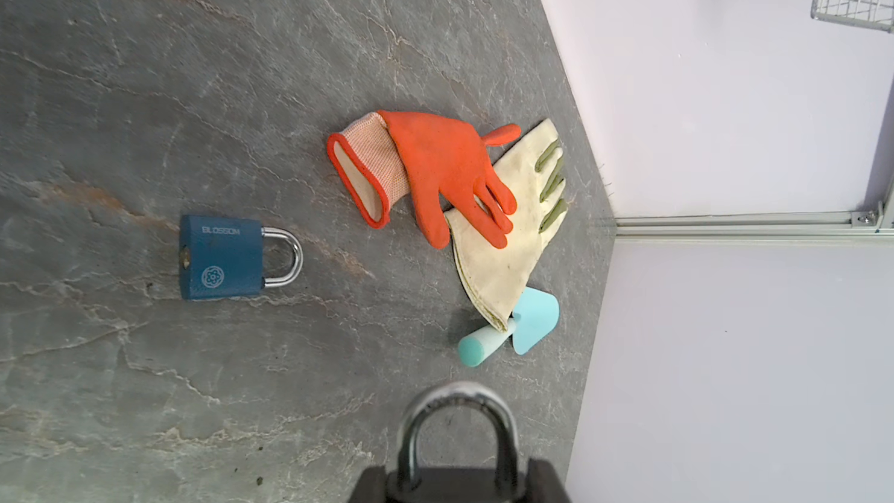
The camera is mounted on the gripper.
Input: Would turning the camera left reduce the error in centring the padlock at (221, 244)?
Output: yes
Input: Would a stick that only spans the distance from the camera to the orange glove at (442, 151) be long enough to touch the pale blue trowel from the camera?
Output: no
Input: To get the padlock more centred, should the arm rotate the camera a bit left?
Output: yes
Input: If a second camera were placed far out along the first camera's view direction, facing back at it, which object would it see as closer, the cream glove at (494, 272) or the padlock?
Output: the cream glove
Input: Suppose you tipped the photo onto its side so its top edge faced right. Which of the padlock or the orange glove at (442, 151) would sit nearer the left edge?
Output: the padlock
